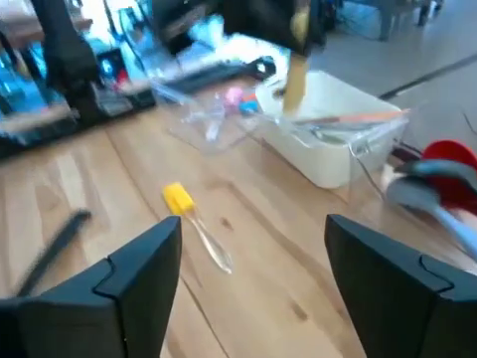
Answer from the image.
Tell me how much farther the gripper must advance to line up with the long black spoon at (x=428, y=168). 9.7 in forward.
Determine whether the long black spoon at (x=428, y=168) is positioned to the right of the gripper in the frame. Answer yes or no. yes
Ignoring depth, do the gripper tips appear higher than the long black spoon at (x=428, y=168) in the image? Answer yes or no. No.
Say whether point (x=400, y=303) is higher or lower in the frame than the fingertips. Lower.
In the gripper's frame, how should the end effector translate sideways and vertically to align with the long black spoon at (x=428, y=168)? 8.4 in right / 2.5 in down.
